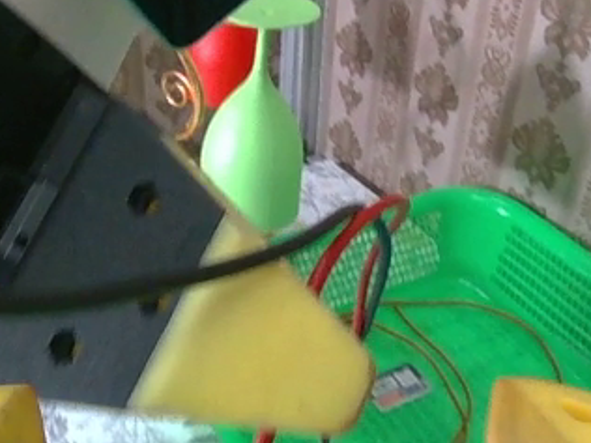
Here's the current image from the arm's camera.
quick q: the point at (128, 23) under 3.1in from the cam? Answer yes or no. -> no
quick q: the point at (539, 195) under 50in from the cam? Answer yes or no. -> yes
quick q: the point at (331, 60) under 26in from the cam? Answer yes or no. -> no
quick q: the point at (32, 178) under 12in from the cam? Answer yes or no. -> yes
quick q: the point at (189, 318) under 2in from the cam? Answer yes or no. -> no
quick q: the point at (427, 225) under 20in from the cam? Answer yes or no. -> no
